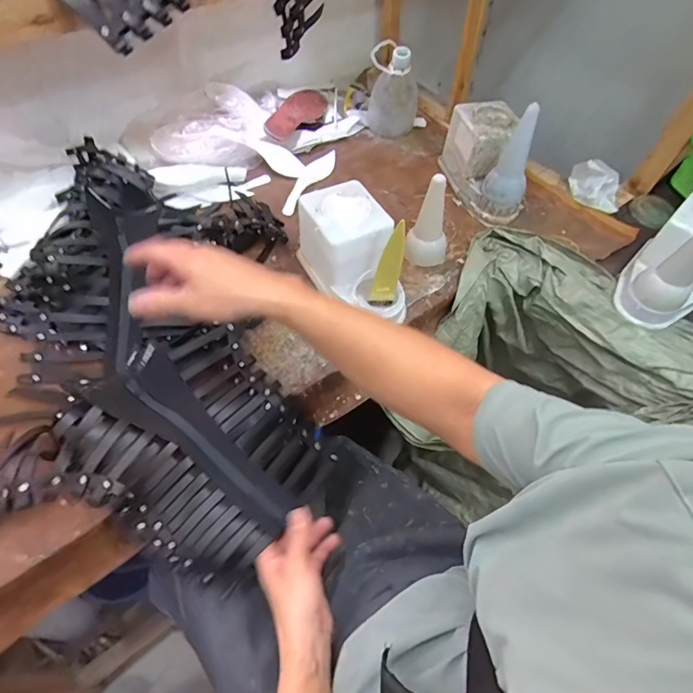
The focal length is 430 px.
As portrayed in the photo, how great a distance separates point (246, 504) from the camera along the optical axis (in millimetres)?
489

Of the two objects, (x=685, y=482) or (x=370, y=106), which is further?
(x=370, y=106)

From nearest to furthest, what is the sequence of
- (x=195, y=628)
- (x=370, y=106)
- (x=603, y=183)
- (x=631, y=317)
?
(x=195, y=628), (x=631, y=317), (x=603, y=183), (x=370, y=106)

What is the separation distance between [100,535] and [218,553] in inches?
5.14

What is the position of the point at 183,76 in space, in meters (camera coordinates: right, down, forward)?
(-0.312, -0.516, 0.821)

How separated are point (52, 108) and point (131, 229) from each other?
267 millimetres

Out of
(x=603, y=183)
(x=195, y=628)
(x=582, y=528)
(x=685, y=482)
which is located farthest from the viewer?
(x=603, y=183)

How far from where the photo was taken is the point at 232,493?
1.612ft

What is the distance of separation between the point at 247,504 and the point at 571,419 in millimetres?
352

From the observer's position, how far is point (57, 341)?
56.8cm

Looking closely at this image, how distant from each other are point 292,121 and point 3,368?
65.2 centimetres

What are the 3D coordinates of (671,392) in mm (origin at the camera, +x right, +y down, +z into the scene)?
(446, 63, 590)

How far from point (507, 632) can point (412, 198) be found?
27.04 inches

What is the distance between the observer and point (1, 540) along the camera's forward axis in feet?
1.464

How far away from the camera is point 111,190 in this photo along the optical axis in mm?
656

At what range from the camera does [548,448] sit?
12.23 inches

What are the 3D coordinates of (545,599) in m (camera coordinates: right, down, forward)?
(0.114, 0.145, 0.246)

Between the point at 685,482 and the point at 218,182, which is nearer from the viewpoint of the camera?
the point at 685,482

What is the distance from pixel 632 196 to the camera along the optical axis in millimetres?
772

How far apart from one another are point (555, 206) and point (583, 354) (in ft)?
0.928

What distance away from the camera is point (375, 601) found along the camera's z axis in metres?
0.413

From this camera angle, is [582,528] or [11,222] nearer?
[582,528]

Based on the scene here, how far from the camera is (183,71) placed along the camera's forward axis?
81.6 cm
